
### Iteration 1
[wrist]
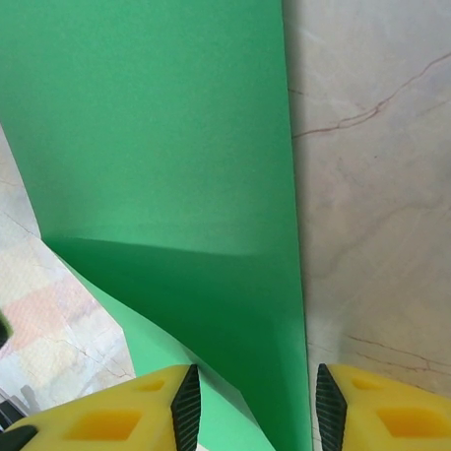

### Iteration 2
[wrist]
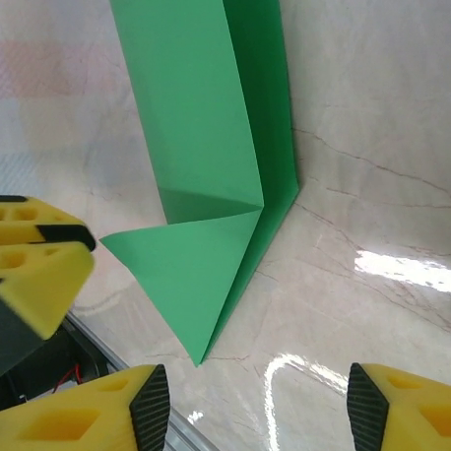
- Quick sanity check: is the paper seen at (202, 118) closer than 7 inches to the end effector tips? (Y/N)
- Y
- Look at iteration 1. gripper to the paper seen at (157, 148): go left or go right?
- Left
